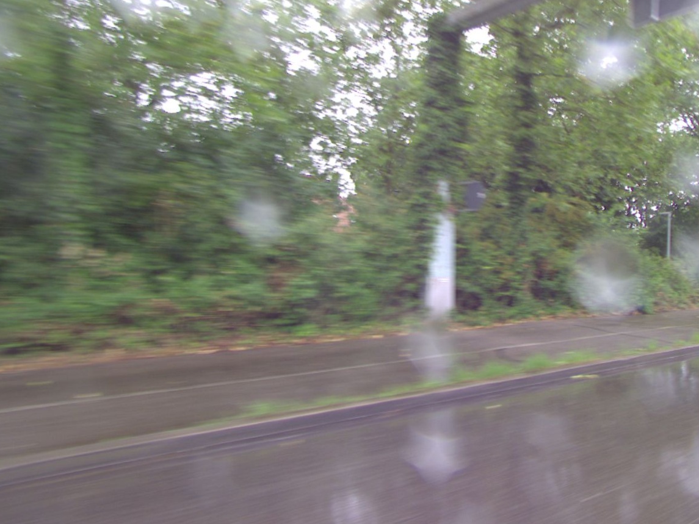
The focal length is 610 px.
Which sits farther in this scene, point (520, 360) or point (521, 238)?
point (521, 238)

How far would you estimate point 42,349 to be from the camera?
8.29m

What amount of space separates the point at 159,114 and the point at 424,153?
16.2ft

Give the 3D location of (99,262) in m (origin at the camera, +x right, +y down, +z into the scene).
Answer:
(-3.53, 0.01, 9.15)

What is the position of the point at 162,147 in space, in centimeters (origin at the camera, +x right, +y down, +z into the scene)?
(-349, -209, 1195)

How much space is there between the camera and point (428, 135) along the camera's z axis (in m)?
12.2

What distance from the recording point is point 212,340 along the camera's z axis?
9.45 m

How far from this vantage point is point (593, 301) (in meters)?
15.0

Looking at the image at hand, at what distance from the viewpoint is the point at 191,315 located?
9486 mm

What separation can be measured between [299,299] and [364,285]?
2.76 meters

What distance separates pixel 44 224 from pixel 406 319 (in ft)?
20.4

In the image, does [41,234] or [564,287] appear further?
[564,287]

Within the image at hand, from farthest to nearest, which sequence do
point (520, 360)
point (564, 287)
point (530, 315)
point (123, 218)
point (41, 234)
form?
point (564, 287), point (530, 315), point (123, 218), point (41, 234), point (520, 360)

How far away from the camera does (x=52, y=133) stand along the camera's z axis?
8924 millimetres

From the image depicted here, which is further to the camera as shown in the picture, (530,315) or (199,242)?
(530,315)

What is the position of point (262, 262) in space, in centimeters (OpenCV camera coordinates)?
(-159, 2, 1155)

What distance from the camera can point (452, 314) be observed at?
12.6 meters

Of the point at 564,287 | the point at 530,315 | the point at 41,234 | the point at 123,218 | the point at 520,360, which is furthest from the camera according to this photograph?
the point at 564,287

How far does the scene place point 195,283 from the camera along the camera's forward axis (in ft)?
31.4

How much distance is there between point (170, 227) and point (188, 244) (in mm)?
474

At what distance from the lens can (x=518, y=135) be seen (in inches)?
532

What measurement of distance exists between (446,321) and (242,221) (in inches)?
180

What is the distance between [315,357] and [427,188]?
4980 mm
